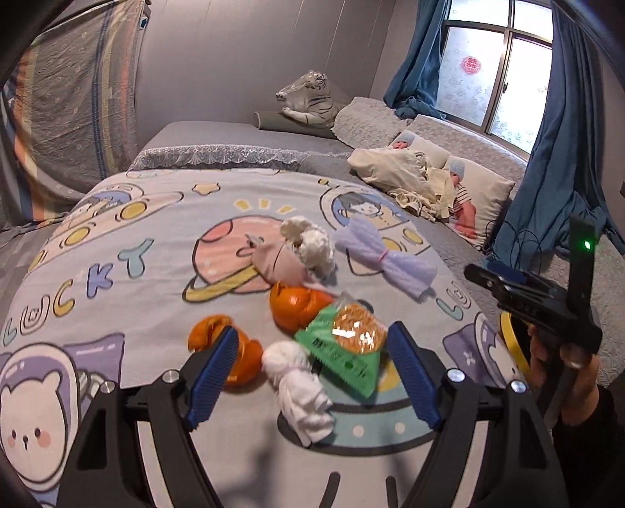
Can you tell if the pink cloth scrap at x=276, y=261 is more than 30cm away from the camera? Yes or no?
No.
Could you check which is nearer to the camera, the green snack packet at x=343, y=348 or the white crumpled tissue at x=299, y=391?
The white crumpled tissue.
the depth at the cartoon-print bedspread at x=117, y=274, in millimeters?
208mm.
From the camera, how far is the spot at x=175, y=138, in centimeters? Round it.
111cm.
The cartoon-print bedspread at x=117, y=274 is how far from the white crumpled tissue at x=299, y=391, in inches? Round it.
9in.
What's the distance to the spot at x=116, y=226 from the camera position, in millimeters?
264mm.
